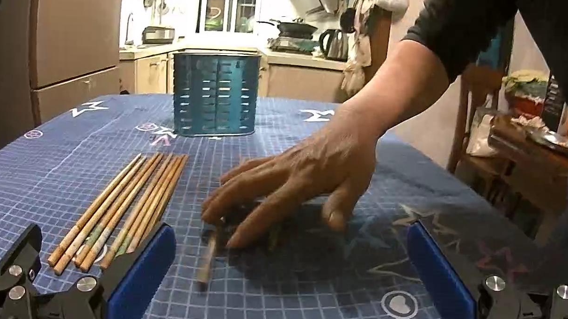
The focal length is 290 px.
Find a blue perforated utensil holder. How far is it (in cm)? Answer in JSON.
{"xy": [214, 87], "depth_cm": 45.7}
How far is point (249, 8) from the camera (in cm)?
332.2
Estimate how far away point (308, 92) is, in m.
1.689
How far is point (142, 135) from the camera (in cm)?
44.7
